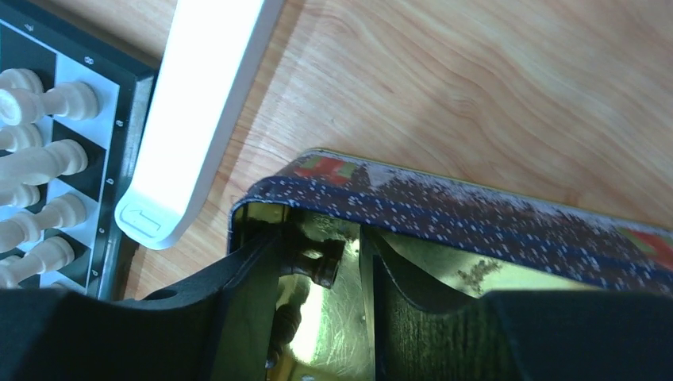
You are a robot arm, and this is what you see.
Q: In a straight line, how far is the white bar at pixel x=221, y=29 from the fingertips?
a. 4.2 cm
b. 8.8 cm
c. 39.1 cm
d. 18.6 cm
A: b
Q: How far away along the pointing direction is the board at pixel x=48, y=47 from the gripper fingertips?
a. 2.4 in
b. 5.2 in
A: a
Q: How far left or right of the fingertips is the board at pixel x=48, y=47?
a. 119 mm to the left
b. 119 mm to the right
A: a
